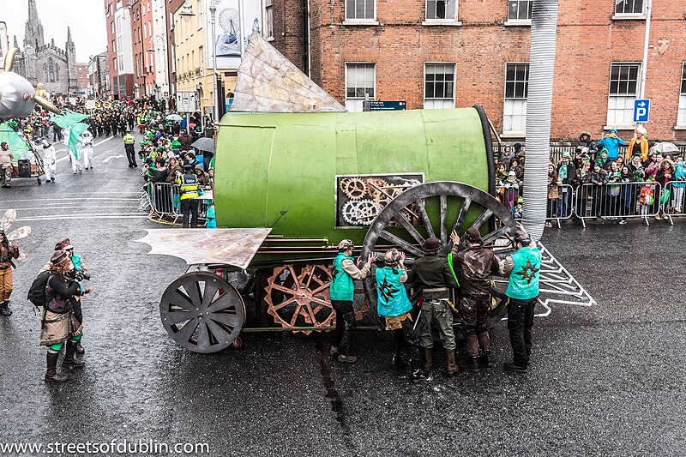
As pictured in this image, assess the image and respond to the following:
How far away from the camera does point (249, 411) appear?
680cm

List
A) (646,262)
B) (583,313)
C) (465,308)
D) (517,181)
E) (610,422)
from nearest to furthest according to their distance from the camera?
(610,422) → (465,308) → (583,313) → (646,262) → (517,181)

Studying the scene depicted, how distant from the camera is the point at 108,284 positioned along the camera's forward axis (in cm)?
1135

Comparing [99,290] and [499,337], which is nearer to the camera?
[499,337]

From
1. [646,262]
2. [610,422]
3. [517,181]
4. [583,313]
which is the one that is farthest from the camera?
[517,181]

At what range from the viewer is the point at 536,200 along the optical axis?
32.0 ft

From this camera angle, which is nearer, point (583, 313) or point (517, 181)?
point (583, 313)

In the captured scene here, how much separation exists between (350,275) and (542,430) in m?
2.87

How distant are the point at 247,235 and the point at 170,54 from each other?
49.7m

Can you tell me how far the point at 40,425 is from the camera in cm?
656

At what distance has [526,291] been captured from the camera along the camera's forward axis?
7574 mm

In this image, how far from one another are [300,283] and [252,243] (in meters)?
1.27

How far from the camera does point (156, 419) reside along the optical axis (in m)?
6.65

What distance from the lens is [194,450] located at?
6.10m

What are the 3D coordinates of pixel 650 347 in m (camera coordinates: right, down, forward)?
(4.13, 1.60, 8.38)

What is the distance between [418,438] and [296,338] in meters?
3.10

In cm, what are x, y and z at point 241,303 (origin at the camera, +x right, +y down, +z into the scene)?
(-131, 96, 802)

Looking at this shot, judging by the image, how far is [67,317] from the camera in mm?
7629

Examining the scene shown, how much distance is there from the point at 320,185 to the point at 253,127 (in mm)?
1341

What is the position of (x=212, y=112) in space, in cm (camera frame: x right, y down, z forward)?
(-681, -603, 3247)

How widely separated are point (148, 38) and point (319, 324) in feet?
222

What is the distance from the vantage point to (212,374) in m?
7.71

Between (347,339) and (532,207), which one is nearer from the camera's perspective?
(347,339)
